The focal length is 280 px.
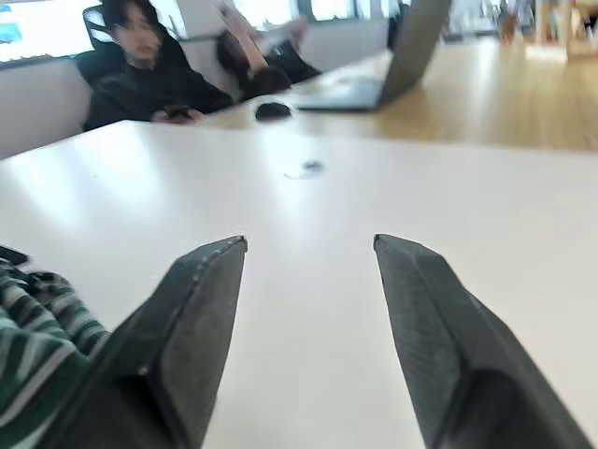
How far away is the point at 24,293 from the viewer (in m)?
0.209

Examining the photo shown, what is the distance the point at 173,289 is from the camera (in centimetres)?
6.4

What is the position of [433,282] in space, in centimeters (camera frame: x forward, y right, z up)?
(6.5, 3.0, -1.1)

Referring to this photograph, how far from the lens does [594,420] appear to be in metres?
0.123

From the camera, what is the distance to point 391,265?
8.7 cm

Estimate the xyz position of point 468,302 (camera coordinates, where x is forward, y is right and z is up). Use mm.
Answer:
(61, 36, -14)

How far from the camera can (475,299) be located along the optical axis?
0.063m

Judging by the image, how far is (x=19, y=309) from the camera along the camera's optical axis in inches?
7.65

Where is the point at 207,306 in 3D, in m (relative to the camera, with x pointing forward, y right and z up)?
(0.069, -0.023, -0.017)

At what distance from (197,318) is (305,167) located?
36.4 cm

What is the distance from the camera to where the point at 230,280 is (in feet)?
0.280

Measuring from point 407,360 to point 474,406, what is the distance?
2.0 cm

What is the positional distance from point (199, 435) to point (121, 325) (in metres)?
0.033

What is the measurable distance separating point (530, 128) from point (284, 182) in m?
0.372

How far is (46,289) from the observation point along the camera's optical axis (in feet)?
0.746

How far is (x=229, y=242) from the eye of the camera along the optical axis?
90mm

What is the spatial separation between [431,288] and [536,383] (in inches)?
0.95
